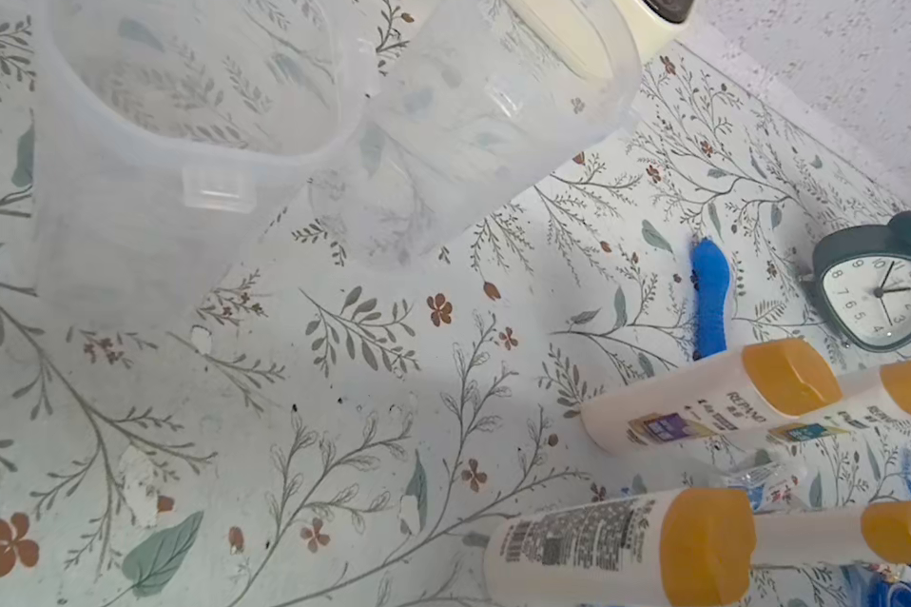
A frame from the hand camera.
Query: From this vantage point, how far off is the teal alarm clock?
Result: 19.8 inches
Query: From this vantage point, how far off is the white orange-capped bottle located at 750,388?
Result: 11.4 inches
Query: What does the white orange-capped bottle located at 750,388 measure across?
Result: 1.4 inches
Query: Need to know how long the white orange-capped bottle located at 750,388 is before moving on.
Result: 4.7 inches
